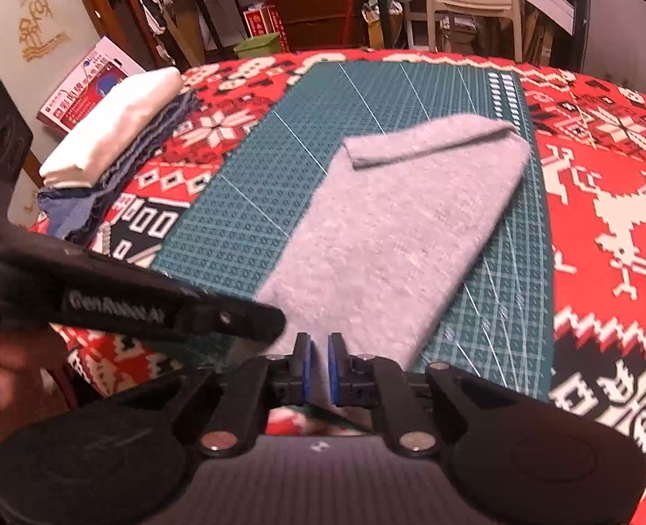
Input: Need depth of the spot at pixel <119, 374> from the camera. Roughly is fine. Answer in a sentence.
Output: The depth of the spot at pixel <119, 374> is 8 inches.
Input: i need the depth for the spot at pixel <107, 23>
Roughly is fine. Answer in a sentence.
Output: The z-distance from the camera to the spot at pixel <107, 23> is 44 inches.
Input: Compute the depth of the spot at pixel <95, 382> in camera coordinates. Roughly is fine. Answer in a sentence.
Output: In this image, the depth of the spot at pixel <95, 382> is roughly 8 inches.
Input: Please tell me the depth of the spot at pixel <415, 166> as seen from the camera. Roughly is fine. Answer in a sentence.
Output: From where the picture was taken, the spot at pixel <415, 166> is about 8 inches away.
Input: Tell me the distance from the viewpoint to the spot at pixel <574, 160>. Roughly is fine. Answer in a sentence.
Output: By my estimate, the spot at pixel <574, 160> is 9 inches from the camera.
Input: what depth is the spot at pixel <103, 346> at
Roughly is fine. Answer in a sentence.
Output: The spot at pixel <103, 346> is at a depth of 9 inches.
Input: Find out if the spot at pixel <398, 494> is farther than 1 inch from the camera
(Y/N)
Output: Y
